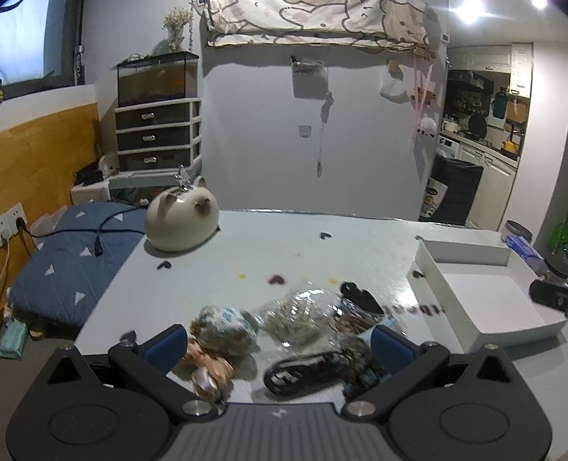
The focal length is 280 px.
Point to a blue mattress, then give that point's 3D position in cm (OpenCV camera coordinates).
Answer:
[67,266], at (-61.8, 8.4, 61.4)

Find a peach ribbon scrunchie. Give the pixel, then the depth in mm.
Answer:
(209, 367), 284 mm

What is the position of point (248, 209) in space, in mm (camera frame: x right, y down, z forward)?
(-177, -108, 1383)

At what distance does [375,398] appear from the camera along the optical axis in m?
0.059

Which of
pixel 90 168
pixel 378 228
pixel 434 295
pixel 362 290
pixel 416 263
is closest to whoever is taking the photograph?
pixel 362 290

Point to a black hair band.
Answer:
[306,372]

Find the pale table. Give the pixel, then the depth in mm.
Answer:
[280,244], 590 mm

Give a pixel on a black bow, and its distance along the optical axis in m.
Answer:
(362, 300), 0.402 m

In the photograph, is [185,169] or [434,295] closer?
[434,295]

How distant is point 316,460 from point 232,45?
1.276 metres

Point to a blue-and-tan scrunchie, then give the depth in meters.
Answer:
[224,328], 0.301 meters

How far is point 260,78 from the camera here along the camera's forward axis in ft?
3.566

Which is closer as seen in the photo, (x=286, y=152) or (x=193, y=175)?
(x=193, y=175)

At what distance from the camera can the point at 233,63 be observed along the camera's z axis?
1.045m

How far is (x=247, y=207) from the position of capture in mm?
1381

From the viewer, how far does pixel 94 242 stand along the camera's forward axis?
71.3 centimetres

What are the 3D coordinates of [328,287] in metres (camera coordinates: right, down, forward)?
(0.078, 0.099, 0.477)

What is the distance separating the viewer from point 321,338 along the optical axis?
0.374m

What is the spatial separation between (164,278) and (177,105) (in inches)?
29.93

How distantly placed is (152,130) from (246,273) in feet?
2.622

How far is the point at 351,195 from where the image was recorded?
135.7cm

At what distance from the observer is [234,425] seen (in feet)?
0.162

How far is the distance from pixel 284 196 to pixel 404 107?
739 mm
